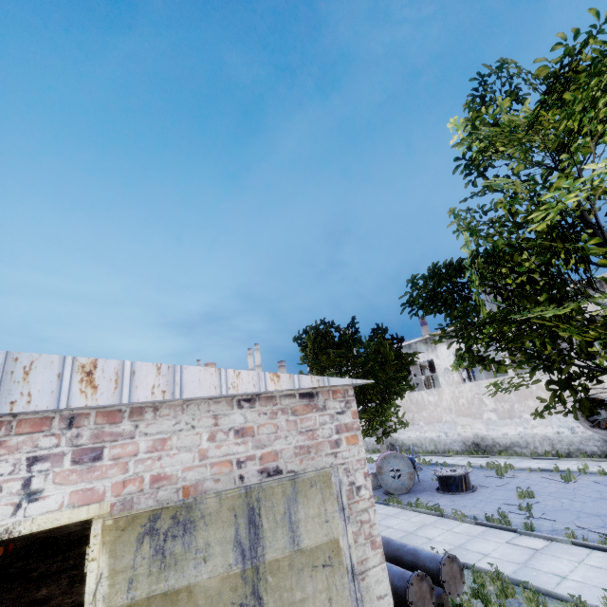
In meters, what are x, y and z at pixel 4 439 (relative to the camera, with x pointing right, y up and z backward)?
(-2.82, -1.28, -2.87)

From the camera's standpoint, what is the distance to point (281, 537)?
11.2ft

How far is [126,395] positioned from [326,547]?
2870 mm

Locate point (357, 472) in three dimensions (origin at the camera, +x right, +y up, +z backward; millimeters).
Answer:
(815, -2576, -4617)

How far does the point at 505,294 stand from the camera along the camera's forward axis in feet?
16.8

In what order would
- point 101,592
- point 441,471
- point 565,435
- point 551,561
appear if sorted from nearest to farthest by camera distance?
point 101,592 < point 551,561 < point 441,471 < point 565,435

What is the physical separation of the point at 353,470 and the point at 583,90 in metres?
5.84

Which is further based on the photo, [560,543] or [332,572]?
[560,543]

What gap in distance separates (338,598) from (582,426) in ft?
73.1

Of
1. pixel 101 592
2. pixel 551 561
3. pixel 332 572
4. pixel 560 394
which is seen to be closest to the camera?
pixel 101 592

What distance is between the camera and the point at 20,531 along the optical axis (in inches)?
106

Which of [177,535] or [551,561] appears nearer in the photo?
[177,535]

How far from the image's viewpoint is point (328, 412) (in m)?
4.75

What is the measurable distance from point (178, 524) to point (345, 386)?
2.94 metres

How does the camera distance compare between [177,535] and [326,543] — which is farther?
[326,543]

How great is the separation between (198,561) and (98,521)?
3.49ft

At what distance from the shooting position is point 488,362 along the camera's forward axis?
6.13 metres

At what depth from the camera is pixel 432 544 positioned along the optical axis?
10250mm

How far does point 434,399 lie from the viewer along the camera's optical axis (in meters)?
27.2

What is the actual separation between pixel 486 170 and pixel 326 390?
6030 millimetres

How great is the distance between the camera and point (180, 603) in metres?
2.92

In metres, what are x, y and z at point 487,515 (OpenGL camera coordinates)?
(7.32, -8.45, -12.10)

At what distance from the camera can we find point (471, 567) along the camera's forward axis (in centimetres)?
803
